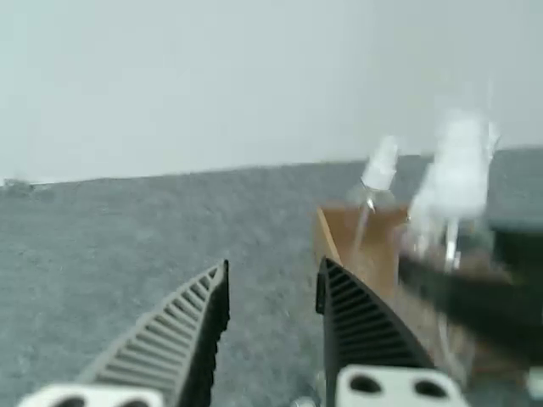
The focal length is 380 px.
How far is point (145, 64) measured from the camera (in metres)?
0.427

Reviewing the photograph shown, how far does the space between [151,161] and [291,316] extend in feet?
1.006

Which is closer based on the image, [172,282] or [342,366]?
[342,366]

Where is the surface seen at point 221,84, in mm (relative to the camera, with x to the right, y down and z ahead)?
(-58, -145, 455)

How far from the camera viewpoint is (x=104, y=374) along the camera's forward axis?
7.8cm

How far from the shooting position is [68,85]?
42.9 cm

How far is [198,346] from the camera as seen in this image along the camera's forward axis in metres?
0.089

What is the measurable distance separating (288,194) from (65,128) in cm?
27.9

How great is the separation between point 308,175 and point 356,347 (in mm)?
405

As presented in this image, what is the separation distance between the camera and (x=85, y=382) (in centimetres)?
7.5

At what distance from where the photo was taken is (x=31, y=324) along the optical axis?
0.300 meters

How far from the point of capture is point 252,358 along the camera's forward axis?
277 mm

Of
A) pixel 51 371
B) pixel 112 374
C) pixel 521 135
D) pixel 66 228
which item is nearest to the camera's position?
pixel 112 374

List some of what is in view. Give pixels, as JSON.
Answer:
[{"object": "box", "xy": [356, 246]}]

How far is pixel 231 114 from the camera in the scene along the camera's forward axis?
485 millimetres

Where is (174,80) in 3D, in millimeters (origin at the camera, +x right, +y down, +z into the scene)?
(-112, -145, 445)

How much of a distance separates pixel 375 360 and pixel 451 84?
51.6cm

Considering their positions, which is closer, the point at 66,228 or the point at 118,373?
the point at 118,373
